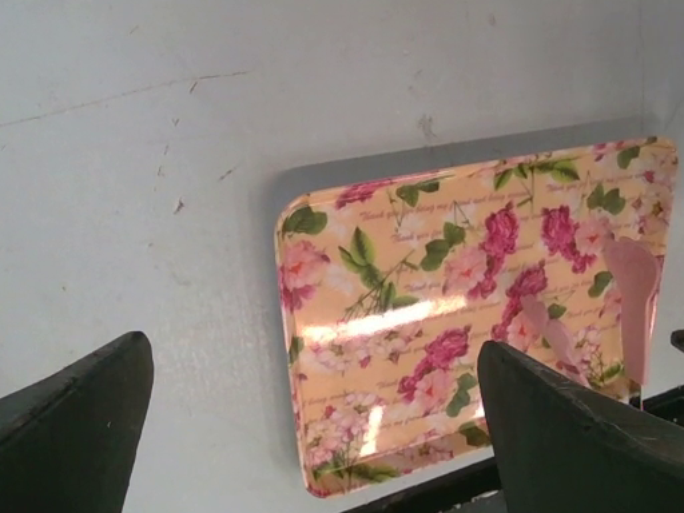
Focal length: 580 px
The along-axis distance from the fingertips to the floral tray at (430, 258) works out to 16.5 cm.
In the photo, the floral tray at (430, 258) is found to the right of the gripper.
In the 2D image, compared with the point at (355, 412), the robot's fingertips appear higher.
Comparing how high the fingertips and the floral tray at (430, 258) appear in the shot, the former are lower.
